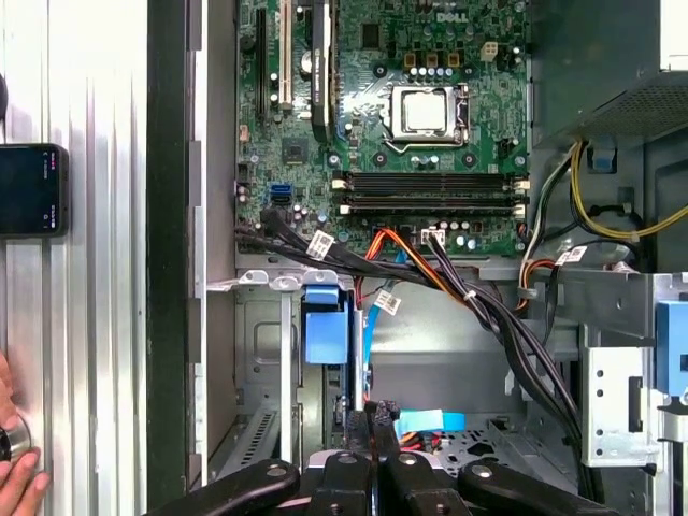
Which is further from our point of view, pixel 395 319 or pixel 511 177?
pixel 395 319

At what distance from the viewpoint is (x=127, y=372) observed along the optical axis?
0.373 m

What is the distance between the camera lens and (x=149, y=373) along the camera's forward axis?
198 mm

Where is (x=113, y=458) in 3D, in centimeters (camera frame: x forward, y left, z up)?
(37.4, 20.5, -17.4)

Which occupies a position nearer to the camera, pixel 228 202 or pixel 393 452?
pixel 393 452

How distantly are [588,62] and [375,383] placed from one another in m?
0.292

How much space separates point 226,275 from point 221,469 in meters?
0.135

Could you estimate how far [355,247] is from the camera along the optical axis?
13.96 inches

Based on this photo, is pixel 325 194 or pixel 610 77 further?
pixel 325 194

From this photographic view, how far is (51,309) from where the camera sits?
37.1 cm

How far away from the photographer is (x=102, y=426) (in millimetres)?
373

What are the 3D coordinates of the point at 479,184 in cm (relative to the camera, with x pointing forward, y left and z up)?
(34.9, -11.2, 6.5)

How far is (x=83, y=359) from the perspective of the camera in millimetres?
372

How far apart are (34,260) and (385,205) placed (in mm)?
310

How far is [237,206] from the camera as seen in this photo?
353mm

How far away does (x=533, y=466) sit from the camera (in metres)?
0.285

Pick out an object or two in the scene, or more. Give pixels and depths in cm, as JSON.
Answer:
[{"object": "black phone", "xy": [26, 188], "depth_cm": 35.8}]

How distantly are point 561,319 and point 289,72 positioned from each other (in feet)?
1.017
